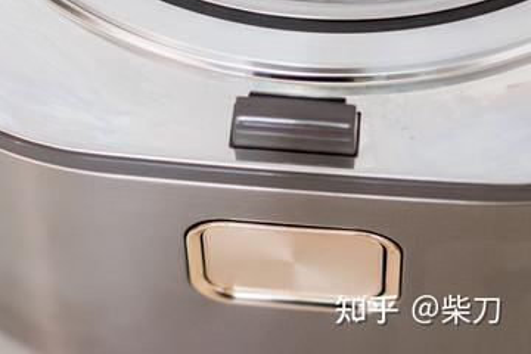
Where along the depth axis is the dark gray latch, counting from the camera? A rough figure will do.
617mm.

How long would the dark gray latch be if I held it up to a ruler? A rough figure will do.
33mm.

